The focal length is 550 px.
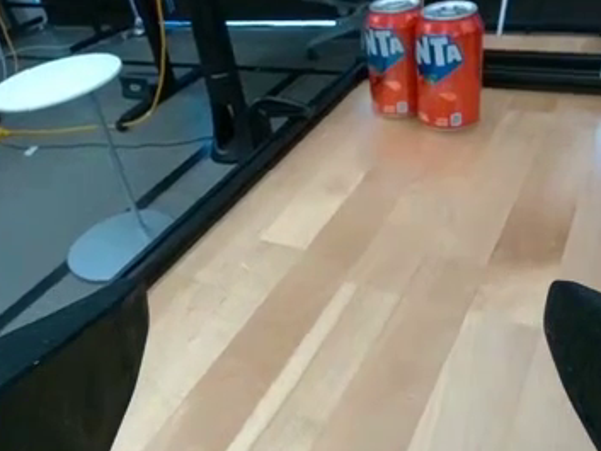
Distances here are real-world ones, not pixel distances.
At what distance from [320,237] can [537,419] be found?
8.80 inches

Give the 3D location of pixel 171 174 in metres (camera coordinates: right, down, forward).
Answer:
(-0.617, -0.244, 2.594)

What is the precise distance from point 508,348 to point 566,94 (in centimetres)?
39.3

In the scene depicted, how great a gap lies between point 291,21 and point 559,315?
414.3cm

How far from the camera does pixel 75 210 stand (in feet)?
8.09

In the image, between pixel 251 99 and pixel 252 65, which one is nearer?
pixel 251 99

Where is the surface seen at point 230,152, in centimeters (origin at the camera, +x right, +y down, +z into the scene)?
(-33.8, -35.3, 263.4)

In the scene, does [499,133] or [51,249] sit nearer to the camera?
[499,133]

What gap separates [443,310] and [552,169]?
21.0 centimetres

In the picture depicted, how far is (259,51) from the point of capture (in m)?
3.79

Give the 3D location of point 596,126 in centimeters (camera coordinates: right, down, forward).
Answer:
(29.8, -10.0, 56.2)

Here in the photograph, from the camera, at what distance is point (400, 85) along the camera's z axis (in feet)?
2.01

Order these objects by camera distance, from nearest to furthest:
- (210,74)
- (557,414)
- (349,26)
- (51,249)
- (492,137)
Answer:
(557,414) < (492,137) < (51,249) < (210,74) < (349,26)

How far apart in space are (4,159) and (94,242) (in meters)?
1.33

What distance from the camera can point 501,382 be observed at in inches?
13.27

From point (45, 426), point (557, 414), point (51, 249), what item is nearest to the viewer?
point (45, 426)

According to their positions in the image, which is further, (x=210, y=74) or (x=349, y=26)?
(x=349, y=26)

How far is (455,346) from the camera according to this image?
36.4 cm

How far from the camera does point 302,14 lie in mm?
3743

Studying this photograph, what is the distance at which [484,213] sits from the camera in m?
0.47

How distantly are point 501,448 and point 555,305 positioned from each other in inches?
9.19

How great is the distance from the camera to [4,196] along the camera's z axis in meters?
2.69

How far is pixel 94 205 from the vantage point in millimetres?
2468
